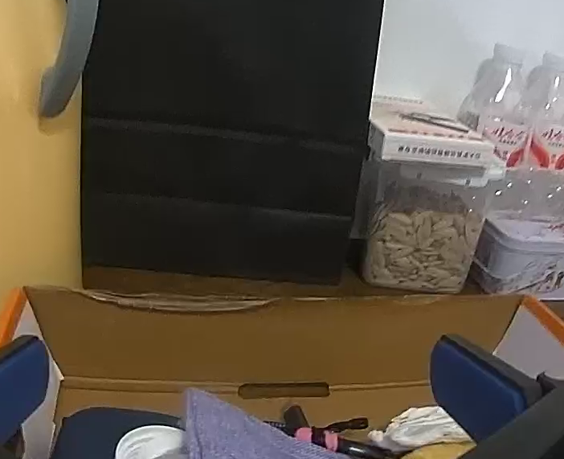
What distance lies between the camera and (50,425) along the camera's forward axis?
0.30 metres

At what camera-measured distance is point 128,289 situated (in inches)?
18.94

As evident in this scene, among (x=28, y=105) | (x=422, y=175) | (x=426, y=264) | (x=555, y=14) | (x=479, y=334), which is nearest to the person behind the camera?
(x=28, y=105)

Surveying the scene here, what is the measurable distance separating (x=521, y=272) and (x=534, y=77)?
0.709 ft

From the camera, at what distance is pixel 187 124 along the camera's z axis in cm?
47.9

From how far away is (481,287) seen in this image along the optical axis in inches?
21.92

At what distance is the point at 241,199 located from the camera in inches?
19.76

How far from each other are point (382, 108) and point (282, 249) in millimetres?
156

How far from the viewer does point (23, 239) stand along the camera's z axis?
1.174ft

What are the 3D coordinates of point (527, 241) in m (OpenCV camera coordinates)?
(0.226, 0.013, 0.521)

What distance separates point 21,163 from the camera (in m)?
0.34

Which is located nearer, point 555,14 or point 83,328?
point 83,328

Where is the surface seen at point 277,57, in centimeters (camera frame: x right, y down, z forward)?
(-0.3, -13.6, 46.3)

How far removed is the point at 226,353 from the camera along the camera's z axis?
359mm

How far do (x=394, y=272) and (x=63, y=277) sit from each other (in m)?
0.28

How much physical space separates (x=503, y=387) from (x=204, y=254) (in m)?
0.42

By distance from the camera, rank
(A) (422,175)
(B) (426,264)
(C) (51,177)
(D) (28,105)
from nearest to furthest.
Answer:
(D) (28,105) < (C) (51,177) < (A) (422,175) < (B) (426,264)

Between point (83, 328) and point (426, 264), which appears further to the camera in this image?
point (426, 264)

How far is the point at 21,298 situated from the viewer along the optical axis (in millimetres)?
306

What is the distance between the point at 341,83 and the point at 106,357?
27.6 cm

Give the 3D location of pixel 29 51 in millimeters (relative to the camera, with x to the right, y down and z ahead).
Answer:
(-148, -104, 321)

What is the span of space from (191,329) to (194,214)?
0.564 ft

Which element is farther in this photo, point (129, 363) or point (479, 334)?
point (479, 334)
